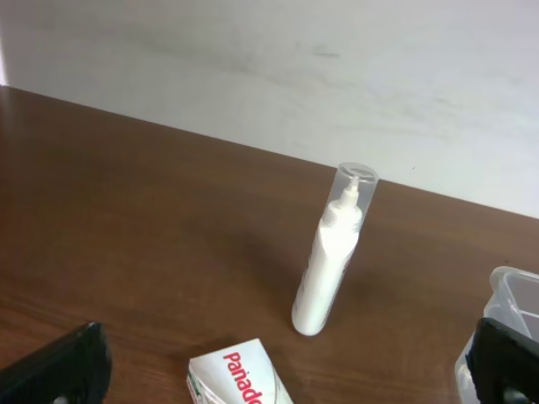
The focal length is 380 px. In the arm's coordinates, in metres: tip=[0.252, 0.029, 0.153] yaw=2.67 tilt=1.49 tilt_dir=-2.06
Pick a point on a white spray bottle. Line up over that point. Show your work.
White spray bottle: pixel (355, 182)
Where the gripper would land: below the picture
Error right in the picture ≈ 0.050 m
Error up in the picture ≈ 0.166 m
Picture right, in the arm's axes = (cos(yaw), sin(yaw)) = (cos(2.67), sin(2.67)) = (-0.891, 0.454)
Picture up, in the arm's axes = (-sin(yaw), cos(yaw)) = (-0.454, -0.891)
Move = error right × picture right + error up × picture up = 0.050 × (-0.891, 0.454) + 0.166 × (-0.454, -0.891) = (-0.120, -0.125) m
New position = tip + move = (0.252, 0.029) + (-0.120, -0.125) = (0.132, -0.096) m
Distance to move = √((-0.120)² + (-0.125)²) = 0.173 m
Already lined up (within 0.02 m)? 0.173 ≥ 0.02, so no
